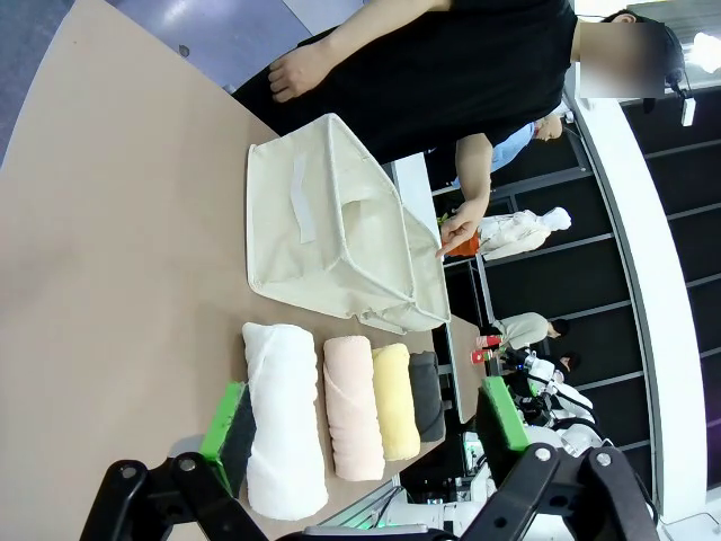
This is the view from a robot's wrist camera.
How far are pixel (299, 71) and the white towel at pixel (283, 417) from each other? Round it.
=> 55 cm.
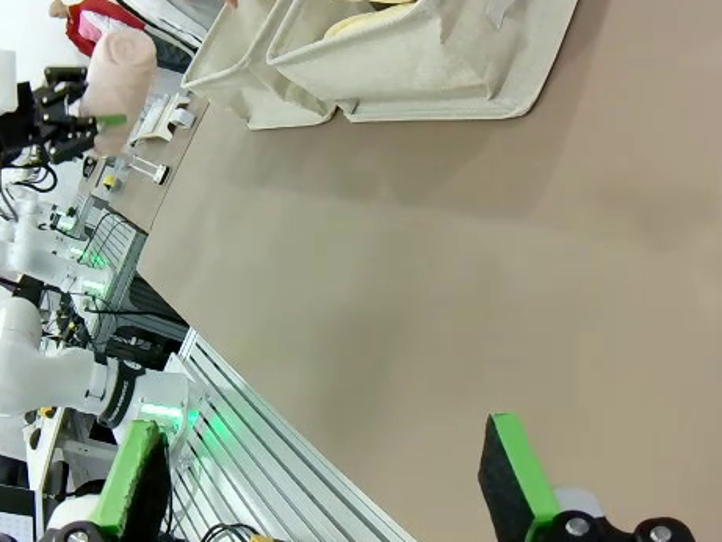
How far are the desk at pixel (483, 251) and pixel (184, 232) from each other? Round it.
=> 72 cm.
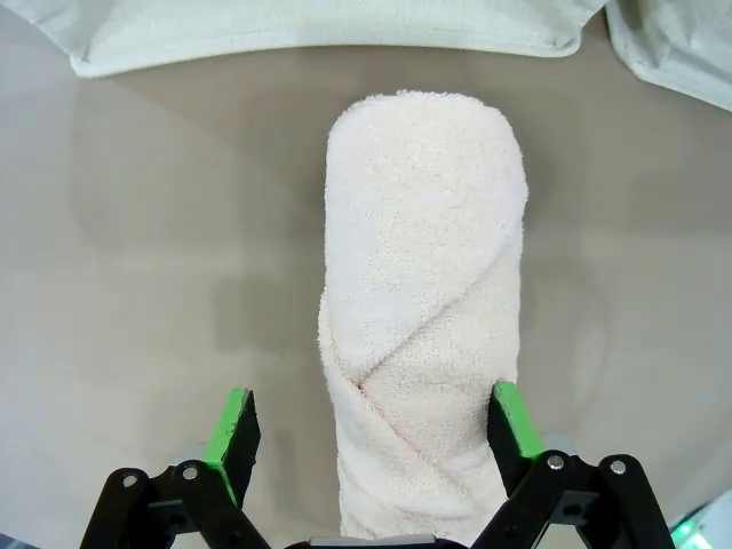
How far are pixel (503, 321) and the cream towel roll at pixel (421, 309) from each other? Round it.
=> 3 cm.
